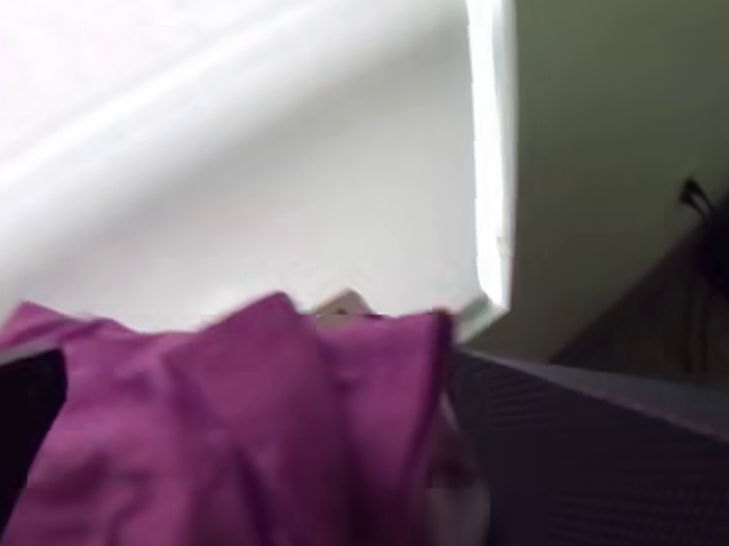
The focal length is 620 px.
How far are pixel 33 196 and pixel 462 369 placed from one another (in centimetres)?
47.1

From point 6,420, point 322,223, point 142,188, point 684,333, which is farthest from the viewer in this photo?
point 684,333

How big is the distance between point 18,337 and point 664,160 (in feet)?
3.630

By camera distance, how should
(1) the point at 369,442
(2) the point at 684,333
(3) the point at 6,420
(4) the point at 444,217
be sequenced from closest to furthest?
(3) the point at 6,420
(1) the point at 369,442
(4) the point at 444,217
(2) the point at 684,333

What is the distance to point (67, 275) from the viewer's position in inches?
21.14

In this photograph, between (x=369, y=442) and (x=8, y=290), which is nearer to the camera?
(x=369, y=442)

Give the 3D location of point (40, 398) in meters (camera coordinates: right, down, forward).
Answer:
(-0.052, 0.022, 0.090)

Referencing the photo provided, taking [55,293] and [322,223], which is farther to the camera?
[322,223]

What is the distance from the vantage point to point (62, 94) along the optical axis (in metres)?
0.426

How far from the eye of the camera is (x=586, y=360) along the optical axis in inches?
58.64

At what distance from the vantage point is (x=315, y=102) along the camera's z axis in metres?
0.577

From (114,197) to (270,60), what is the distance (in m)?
0.185

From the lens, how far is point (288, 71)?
1.761 feet

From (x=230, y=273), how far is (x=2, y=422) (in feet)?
1.932

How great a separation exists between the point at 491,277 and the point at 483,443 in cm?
90.5

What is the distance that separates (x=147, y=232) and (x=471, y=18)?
0.405 metres

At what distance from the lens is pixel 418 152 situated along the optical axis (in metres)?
0.712

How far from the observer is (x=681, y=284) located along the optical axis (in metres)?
1.576

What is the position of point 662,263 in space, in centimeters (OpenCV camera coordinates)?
(76.6, -0.8, 146.0)

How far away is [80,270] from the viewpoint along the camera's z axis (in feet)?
1.777

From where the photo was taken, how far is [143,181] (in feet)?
1.715

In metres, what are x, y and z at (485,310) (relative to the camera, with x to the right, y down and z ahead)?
(0.204, 0.064, 1.033)

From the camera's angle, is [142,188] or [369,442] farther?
[142,188]
